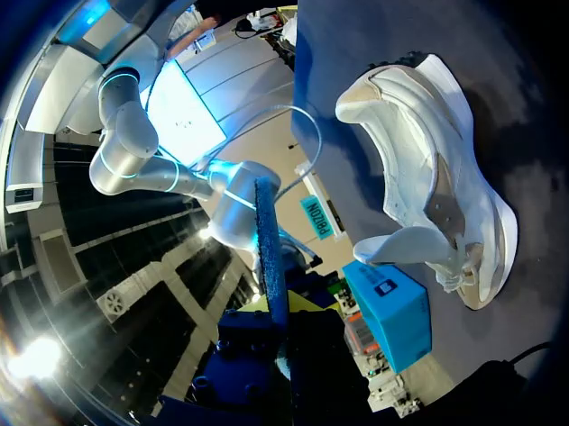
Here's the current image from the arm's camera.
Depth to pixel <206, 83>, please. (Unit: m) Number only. 1.85
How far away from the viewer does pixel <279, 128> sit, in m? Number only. 1.98
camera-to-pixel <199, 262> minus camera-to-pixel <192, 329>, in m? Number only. 1.37
